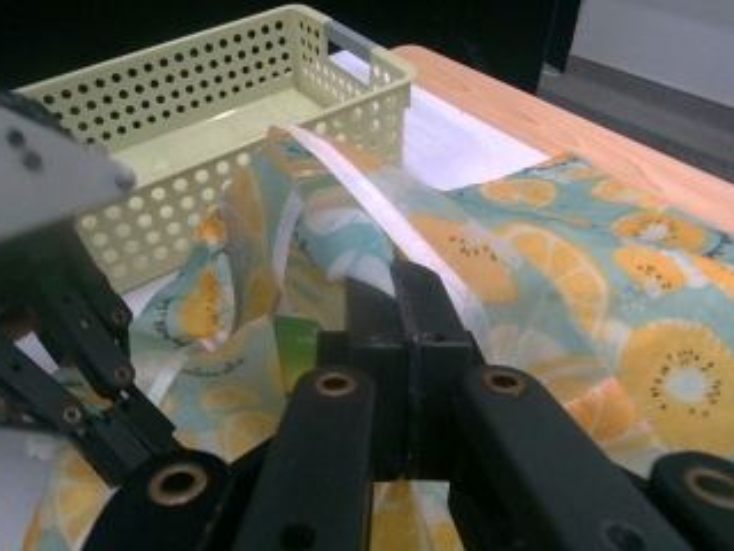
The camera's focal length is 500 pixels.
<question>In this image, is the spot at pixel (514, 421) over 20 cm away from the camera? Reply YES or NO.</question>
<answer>NO.</answer>
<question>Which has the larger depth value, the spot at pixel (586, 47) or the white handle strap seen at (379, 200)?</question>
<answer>The spot at pixel (586, 47).</answer>
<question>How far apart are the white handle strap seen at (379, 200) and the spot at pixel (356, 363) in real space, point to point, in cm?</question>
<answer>~7.4 cm.</answer>
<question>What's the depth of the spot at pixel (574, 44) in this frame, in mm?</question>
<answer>~1684 mm.</answer>
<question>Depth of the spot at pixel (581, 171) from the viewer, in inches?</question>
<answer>~15.1 in.</answer>
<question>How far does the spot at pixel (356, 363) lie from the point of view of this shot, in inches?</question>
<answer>~3.1 in.</answer>
